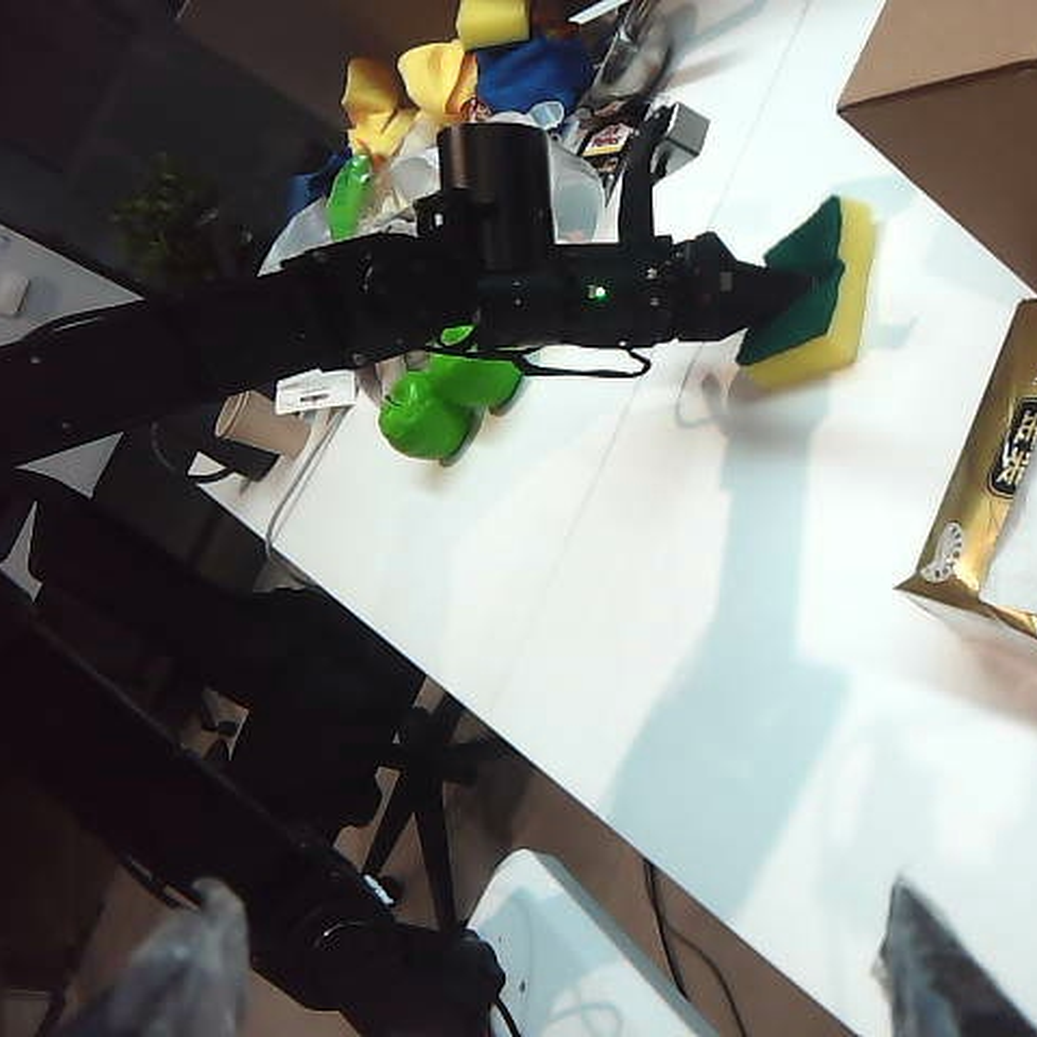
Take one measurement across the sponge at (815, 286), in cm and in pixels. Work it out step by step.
True span ≈ 11.0 cm
Edges: (788, 385), (840, 200)
Span in the image = √((840 − 788)² + (385 − 200)²) = 192 px
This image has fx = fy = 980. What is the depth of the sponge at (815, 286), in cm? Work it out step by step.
Depth = focal length × true span ÷ span in the image = 980 × 11.0 ÷ 192 = 56.1 cm
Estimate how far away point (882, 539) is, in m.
0.491
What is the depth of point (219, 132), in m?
3.490
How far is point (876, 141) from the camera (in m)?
0.360
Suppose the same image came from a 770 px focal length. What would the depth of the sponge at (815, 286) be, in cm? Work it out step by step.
Depth = focal length × true span ÷ span in the image = 770 × 11.0 ÷ 192 = 44.1 cm
